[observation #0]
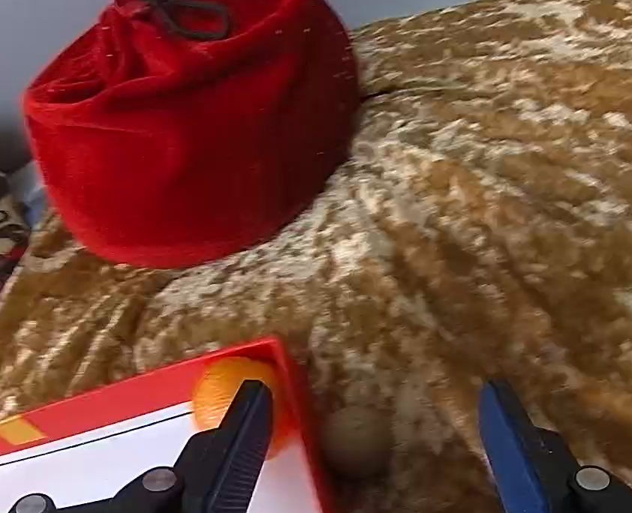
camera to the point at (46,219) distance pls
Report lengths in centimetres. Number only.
25.3
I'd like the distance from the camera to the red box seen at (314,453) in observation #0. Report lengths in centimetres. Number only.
12.7
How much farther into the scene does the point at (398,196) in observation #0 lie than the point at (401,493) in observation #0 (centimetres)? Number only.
5.9
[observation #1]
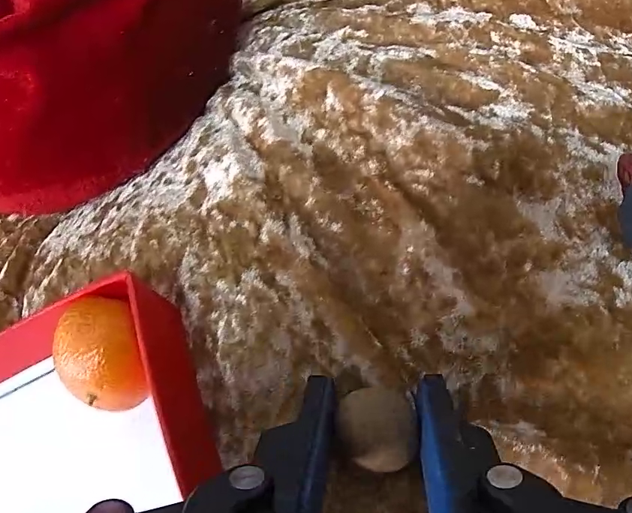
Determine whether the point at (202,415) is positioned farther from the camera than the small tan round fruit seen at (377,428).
yes
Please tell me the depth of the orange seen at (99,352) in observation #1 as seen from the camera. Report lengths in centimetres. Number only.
11.2
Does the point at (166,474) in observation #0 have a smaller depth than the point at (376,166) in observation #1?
yes
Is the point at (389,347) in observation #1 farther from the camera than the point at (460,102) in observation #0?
no
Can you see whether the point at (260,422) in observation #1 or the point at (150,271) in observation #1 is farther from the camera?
point at (150,271) in observation #1
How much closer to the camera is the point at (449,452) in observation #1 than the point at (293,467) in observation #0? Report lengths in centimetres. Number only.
5.5
